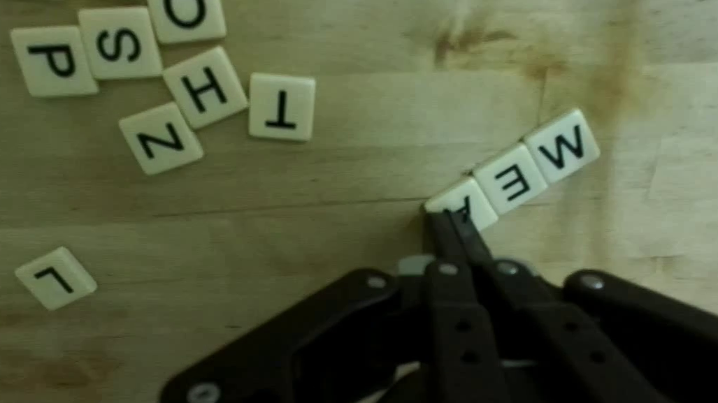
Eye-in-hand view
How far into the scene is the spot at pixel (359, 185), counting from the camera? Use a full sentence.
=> The spot at pixel (359, 185) sits 16.7 cm from the camera.
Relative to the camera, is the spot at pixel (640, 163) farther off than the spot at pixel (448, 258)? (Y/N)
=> Y
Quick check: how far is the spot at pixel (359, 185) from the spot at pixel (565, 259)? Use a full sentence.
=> The straight-line distance between the spot at pixel (359, 185) and the spot at pixel (565, 259) is 8.1 cm.
